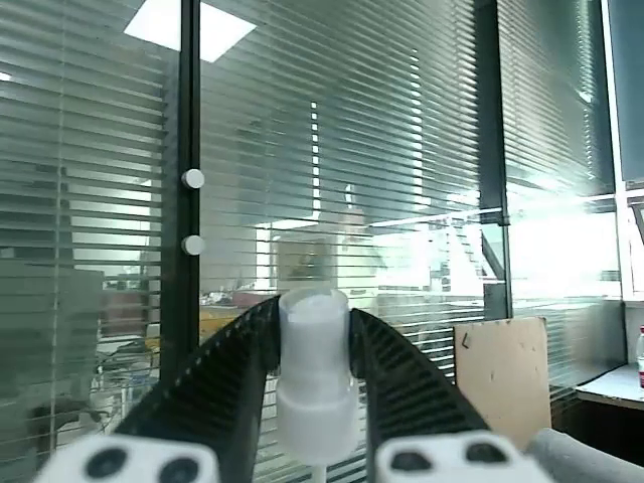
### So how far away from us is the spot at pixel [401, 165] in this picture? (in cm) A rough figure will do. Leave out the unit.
114

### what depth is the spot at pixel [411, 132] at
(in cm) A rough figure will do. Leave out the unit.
117

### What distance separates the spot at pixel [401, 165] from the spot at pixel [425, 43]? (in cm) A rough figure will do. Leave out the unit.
37

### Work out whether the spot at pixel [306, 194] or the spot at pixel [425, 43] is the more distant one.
spot at pixel [425, 43]

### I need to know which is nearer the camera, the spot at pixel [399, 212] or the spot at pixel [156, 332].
spot at pixel [156, 332]

